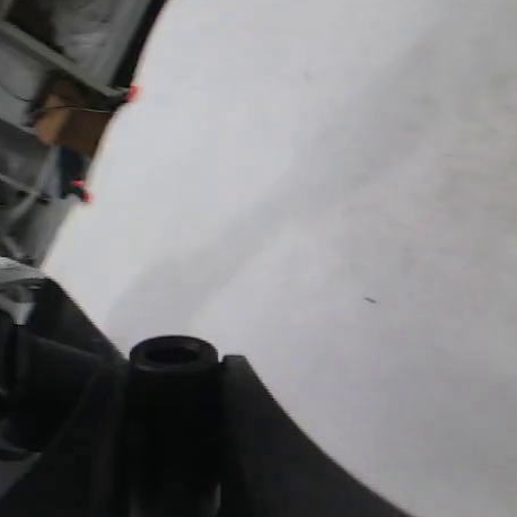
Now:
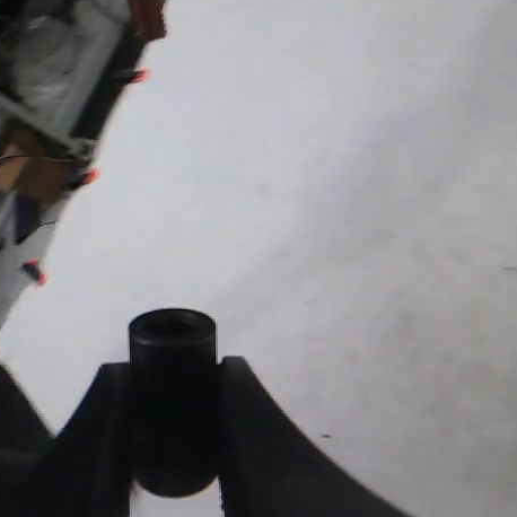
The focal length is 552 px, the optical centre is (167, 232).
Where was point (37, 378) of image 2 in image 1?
[69, 275]
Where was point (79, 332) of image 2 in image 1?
[104, 227]
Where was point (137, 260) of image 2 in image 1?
[152, 150]
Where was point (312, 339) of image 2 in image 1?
[323, 183]
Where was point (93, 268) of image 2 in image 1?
[111, 166]
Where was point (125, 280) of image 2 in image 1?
[143, 171]
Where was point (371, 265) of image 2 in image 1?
[379, 102]
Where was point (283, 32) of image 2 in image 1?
out of view
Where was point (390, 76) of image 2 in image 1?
out of view
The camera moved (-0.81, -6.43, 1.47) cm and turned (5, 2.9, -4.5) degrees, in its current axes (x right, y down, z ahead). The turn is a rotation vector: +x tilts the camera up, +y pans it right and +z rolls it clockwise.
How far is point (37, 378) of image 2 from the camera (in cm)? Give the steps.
Same point in image 1: (69, 275)
Lens distortion: small
Without the rotation = (69, 275) rotated by (-5, -2.9, 4.5) degrees = (34, 315)
Parallax in y = 315 - 378 = -63 px
Pixels from centre = 315 - 232 = 83 px
Depth = (focal length * move down - pixels from centre * move ahead) / parallax = (552 * (-6.43) - 83 * 1.47) / (-63) = (-3549.36 - 122.01) / (-63) = -3671.37 / (-63) = 58.3 cm
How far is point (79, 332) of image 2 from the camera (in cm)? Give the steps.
Same point in image 1: (104, 227)
Lens distortion: small
Without the rotation = (104, 227) rotated by (-5, -2.9, 4.5) degrees = (74, 269)
Parallax in y = 269 - 332 = -63 px
Pixels from centre = 269 - 232 = 37 px
Depth = (focal length * move down - pixels from centre * move ahead) / parallax = (552 * (-6.43) - 37 * 1.47) / (-63) = (-3549.36 - 54.39) / (-63) = -3603.75 / (-63) = 57.2 cm
